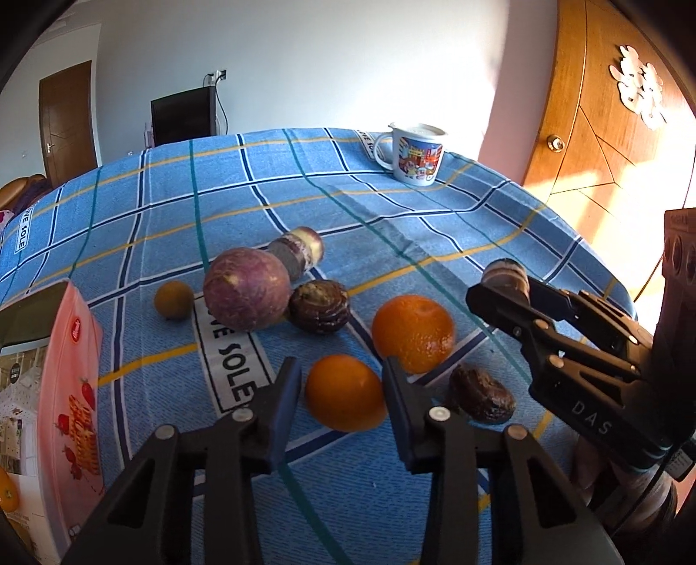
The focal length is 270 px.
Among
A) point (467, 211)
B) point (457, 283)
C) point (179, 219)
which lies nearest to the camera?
point (457, 283)

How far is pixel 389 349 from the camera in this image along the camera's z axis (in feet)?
0.436

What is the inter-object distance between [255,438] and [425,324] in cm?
9.6

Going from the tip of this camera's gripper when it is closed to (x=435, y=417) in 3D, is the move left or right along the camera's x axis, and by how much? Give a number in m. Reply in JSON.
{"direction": "right", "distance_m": 0.031}

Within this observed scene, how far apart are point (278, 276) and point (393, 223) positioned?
169 millimetres

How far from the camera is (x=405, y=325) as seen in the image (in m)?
0.130

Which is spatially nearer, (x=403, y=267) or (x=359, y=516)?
(x=359, y=516)

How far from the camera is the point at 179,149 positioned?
0.957 feet

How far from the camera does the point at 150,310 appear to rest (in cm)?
15.2

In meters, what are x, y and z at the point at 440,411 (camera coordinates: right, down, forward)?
(0.033, 0.037, 0.077)

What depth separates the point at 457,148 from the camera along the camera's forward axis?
2.955 ft

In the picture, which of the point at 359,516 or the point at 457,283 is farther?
the point at 457,283

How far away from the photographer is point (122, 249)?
0.198 metres

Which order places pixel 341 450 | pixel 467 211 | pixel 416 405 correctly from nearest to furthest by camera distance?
pixel 416 405
pixel 341 450
pixel 467 211

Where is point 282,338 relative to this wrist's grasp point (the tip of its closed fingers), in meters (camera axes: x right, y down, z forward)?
(-0.034, -0.010, 0.024)

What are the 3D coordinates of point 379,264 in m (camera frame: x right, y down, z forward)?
(0.032, -0.026, 0.214)

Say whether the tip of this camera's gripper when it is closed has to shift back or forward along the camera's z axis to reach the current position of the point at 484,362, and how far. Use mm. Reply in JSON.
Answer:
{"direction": "forward", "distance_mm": 20}

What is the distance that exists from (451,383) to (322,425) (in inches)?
2.73

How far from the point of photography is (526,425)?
0.120 meters

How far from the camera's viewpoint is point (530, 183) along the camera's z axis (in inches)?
28.93

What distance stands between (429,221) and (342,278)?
0.158m

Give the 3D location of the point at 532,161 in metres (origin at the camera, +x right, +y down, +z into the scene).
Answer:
(0.696, -0.496, 0.683)

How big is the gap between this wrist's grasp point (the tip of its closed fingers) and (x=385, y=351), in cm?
2.5

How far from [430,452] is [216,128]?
1.825 meters

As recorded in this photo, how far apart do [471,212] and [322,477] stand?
1.235 feet

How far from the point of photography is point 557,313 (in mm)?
129

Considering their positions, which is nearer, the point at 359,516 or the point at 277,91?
the point at 359,516
